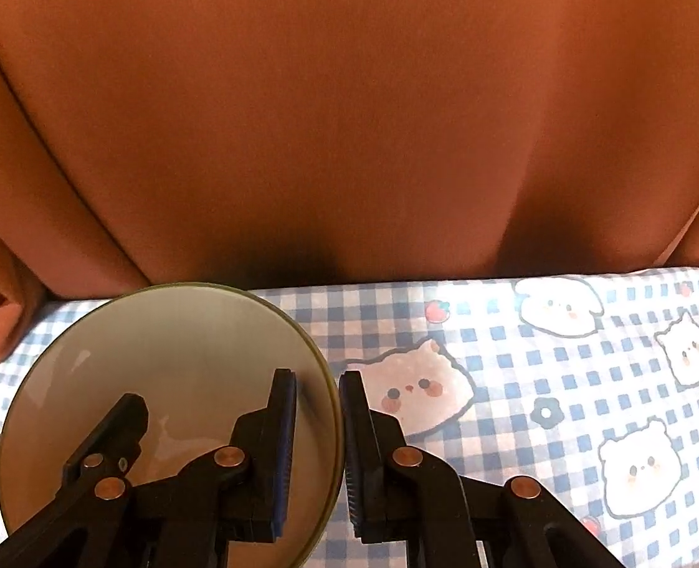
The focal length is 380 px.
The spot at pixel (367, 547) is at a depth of 21.8 cm.
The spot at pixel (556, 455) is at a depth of 25.2 cm.
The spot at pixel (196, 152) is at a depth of 23.6 cm.
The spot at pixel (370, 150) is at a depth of 24.8 cm.
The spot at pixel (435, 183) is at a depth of 27.4 cm.
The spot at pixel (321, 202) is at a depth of 28.5 cm.
